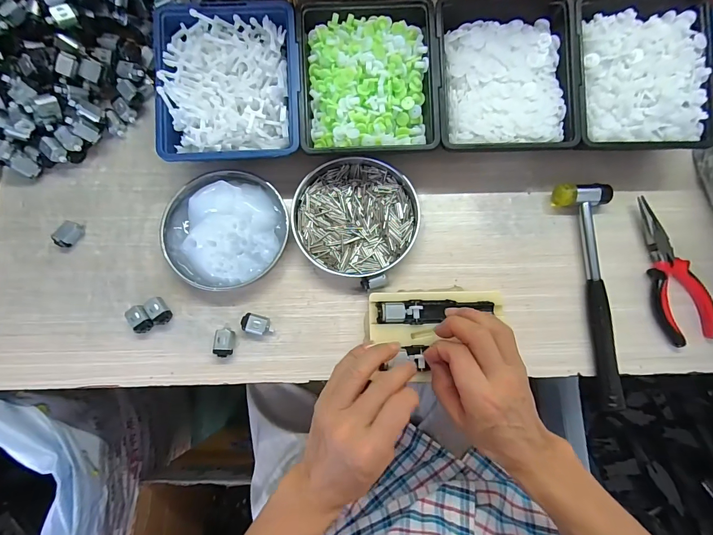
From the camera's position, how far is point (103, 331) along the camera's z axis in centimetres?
37.5

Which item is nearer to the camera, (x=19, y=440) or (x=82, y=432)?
(x=19, y=440)

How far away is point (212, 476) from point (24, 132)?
1.880 ft

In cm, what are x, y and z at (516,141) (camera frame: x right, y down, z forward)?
(16.9, -13.3, 36.9)

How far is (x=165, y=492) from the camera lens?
66.5 cm

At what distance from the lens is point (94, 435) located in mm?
438

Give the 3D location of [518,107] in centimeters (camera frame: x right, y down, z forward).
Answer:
(17.2, -17.0, 37.2)

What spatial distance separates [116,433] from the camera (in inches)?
20.29

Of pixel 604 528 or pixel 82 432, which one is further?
pixel 82 432

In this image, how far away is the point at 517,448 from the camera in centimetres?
29.1

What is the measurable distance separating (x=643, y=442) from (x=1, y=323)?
861 mm

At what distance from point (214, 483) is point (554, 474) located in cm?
54.0

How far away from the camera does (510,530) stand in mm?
360

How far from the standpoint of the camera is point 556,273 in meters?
0.389

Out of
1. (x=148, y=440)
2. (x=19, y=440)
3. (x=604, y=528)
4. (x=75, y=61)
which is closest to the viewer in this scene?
(x=604, y=528)

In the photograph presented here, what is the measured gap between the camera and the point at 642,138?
14.59 inches

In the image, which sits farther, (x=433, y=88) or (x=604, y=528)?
(x=433, y=88)

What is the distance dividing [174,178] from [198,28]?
6.28 inches

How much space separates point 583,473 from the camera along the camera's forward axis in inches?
11.59

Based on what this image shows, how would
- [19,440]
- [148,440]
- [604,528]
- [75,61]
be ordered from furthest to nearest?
[148,440] → [75,61] → [19,440] → [604,528]

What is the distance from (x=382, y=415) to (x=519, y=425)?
0.119 m

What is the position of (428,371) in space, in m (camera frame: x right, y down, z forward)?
(0.069, 0.100, 0.336)
